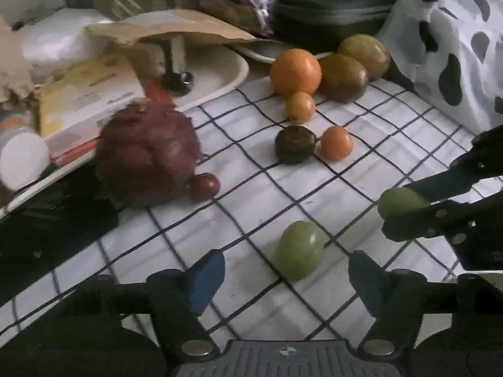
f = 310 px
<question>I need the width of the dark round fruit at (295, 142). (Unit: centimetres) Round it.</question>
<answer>That'd be about 3 centimetres.</answer>
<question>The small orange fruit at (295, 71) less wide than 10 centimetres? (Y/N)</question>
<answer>Y</answer>
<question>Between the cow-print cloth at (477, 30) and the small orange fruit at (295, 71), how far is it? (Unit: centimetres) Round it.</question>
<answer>Just about 27 centimetres.</answer>
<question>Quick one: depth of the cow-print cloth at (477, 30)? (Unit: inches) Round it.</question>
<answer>Its depth is about 12 inches.</answer>
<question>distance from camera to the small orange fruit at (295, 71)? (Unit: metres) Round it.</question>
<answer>It's 0.28 metres away.</answer>
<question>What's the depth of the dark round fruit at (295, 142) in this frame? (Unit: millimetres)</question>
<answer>Depth: 247 millimetres.</answer>
